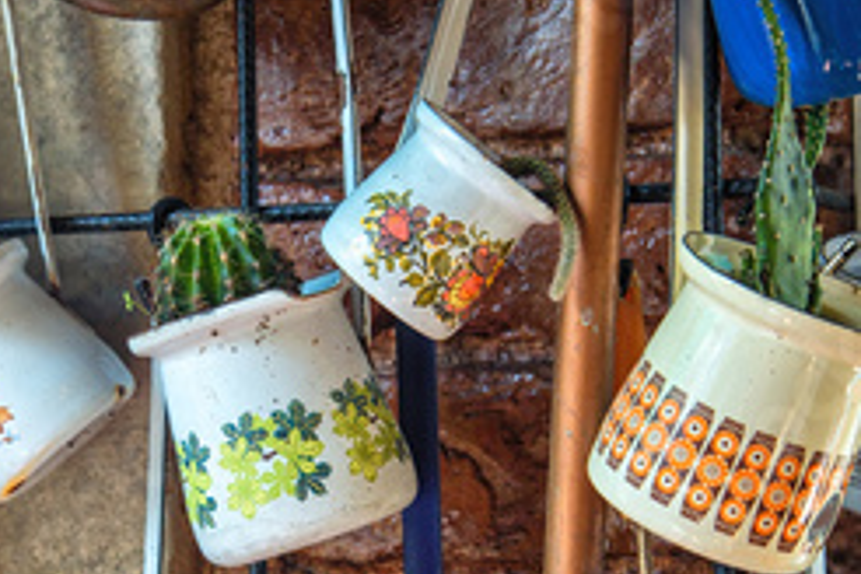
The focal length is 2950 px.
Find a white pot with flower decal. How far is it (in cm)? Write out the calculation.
Location: (267, 400)
Endpoints: (190, 218), (327, 537)
Apparent size = sqrt((327 - 190)^2 + (537 - 218)^2) = 347 px
Physical size: about 11.4 cm
Depth = focal length * physical size / apparent size = 2950 * 11.4 / 347 = 96.9 cm
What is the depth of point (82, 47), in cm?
108.6
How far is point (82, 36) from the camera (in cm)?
108.6
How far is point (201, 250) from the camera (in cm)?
97.4
